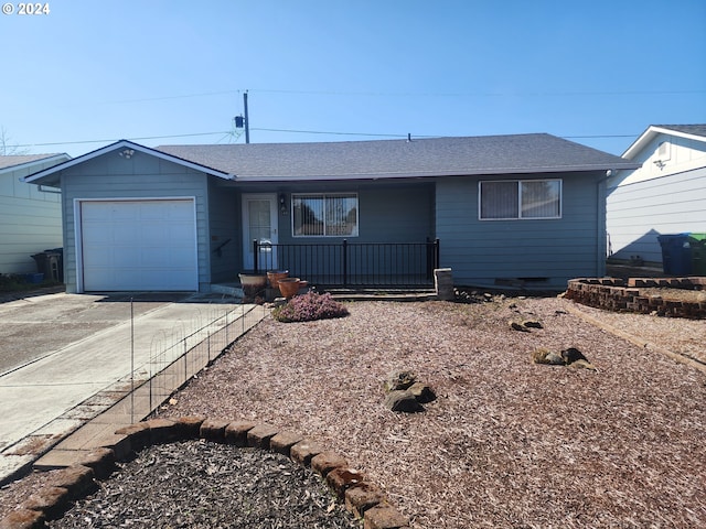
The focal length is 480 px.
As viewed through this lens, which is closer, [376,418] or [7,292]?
[376,418]

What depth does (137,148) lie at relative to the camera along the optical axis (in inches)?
398

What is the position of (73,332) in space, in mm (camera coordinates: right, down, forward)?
(-3828, 929, 6543)

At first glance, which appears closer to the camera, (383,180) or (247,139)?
(383,180)

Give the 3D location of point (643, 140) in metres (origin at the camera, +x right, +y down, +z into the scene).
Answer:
(9.24, -3.94, 15.19)

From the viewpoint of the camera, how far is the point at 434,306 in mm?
8086

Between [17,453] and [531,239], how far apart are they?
978 cm

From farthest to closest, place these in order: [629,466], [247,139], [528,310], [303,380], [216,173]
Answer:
[247,139] > [216,173] > [528,310] > [303,380] > [629,466]

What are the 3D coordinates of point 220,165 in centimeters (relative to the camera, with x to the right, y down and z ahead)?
(-320, -238, 1152)

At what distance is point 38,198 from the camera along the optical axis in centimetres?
1441

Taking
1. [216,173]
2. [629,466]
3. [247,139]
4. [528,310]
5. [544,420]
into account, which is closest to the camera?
[629,466]

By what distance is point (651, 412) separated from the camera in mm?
3359

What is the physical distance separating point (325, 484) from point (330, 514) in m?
0.23

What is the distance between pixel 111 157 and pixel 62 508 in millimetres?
9585

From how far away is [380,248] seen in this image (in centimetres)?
1149

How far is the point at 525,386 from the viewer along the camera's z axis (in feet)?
12.9

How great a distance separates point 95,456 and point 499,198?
9.52 metres

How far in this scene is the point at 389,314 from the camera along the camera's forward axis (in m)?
7.45

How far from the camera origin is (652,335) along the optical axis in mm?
5684

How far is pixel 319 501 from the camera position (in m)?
2.37

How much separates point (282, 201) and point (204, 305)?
3735mm

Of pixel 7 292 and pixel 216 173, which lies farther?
pixel 7 292

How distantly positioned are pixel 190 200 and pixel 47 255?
644 cm
